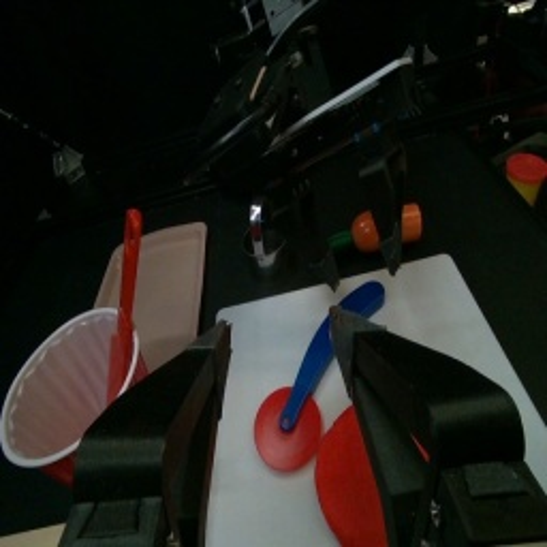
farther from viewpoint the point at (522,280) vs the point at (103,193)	The point at (103,193)
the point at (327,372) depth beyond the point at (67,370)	0.05 metres
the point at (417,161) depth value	0.51 metres
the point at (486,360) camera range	0.31 metres
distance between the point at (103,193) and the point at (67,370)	0.40 metres
